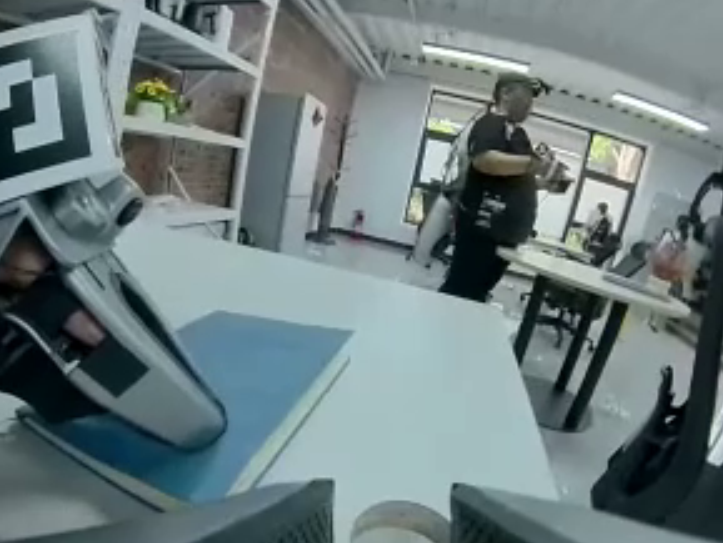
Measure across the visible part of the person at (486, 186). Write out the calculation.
True span: about 39.2 cm
Endpoints: (458, 182), (535, 194)
Span in pixels = sqrt((535 - 458)^2 + (194 - 182)^2) = 78 px
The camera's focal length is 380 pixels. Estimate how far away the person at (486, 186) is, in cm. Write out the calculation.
Distance = focal length * true span / span in pixels = 380 * 39.2 / 78 = 191.0 cm
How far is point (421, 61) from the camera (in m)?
4.72
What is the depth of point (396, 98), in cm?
492.2
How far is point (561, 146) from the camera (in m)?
4.79
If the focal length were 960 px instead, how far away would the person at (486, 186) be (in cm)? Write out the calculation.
Distance = focal length * true span / span in pixels = 960 * 39.2 / 78 = 482.5 cm
